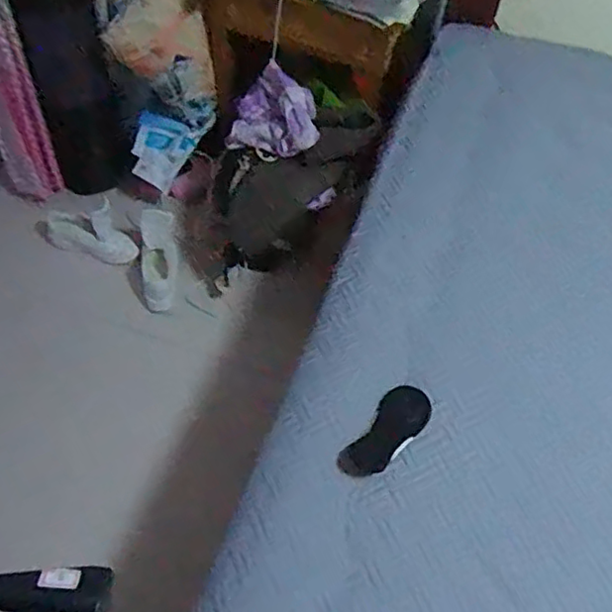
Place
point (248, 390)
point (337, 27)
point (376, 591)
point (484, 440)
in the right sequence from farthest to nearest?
point (248, 390) > point (337, 27) > point (484, 440) > point (376, 591)

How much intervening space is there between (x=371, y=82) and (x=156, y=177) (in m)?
0.694

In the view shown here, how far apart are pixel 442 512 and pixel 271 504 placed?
0.886 ft

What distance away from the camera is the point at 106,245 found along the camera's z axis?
1866 millimetres

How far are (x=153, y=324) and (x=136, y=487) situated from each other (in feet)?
1.483

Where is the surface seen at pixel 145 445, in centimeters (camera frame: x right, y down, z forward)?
(-44.5, 38.4, 174.9)

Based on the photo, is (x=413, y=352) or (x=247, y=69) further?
(x=247, y=69)

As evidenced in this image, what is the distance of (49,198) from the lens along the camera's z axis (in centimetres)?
198.3

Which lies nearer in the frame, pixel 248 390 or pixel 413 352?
pixel 413 352

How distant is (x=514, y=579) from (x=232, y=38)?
60.13 inches

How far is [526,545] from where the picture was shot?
3.238 feet

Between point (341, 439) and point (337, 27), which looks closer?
point (341, 439)

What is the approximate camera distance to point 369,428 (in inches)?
41.56

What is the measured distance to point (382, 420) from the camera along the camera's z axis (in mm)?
1057

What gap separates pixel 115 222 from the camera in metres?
1.848

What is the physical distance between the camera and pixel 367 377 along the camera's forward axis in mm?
1098

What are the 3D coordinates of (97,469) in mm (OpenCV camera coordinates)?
(-569, 447, 1729)

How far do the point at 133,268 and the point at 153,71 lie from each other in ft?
1.862

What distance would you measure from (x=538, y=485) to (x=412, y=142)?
0.844m

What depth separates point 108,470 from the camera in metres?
1.732

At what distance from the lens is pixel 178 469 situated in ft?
5.781

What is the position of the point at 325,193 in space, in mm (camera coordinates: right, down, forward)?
(53, -310, 1745)

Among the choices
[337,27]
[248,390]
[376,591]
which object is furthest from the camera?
[248,390]
